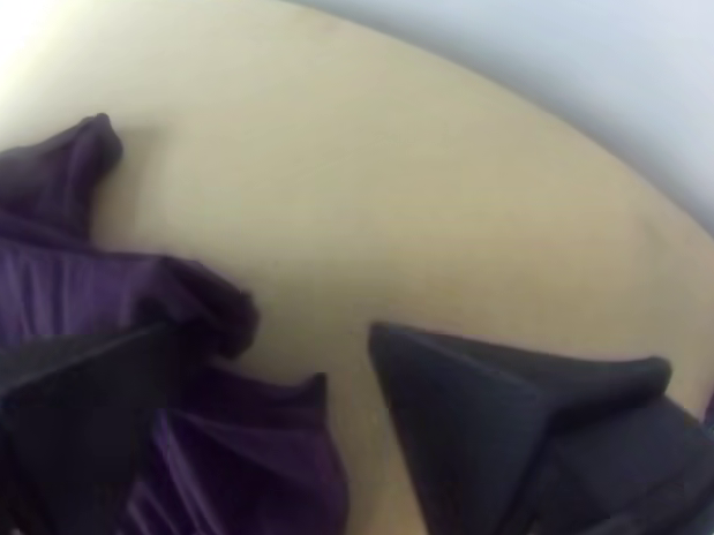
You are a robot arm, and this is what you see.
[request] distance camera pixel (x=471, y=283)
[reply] approx. 22.6 cm
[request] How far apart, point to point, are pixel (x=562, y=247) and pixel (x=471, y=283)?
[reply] approx. 7.1 cm
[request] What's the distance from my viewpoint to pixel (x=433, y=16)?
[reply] approx. 33.0 cm
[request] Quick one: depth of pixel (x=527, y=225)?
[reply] approx. 23.6 cm
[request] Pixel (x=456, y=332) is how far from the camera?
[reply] approx. 21.8 cm
